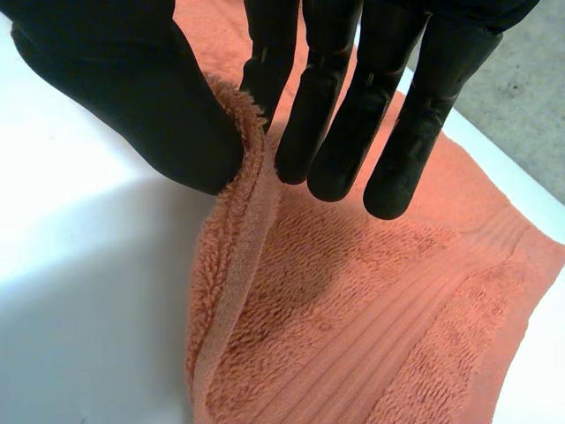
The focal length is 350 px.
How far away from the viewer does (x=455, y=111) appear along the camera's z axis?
22.77 inches

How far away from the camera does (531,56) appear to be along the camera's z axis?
507mm

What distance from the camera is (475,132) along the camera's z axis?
21.89 inches

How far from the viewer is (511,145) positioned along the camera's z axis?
552 mm

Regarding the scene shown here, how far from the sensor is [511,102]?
21.11 inches

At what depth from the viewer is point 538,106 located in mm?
517

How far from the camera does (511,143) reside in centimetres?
55.1

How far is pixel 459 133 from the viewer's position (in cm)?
51.9

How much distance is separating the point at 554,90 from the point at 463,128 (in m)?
0.127

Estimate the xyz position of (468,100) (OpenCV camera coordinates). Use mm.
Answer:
(312, -180, 571)

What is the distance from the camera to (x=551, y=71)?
49.8 centimetres

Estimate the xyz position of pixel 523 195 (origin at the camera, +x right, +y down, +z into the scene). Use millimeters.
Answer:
(346, -19, 487)

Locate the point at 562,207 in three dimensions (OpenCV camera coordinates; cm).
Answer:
(43.3, -0.3, 52.7)
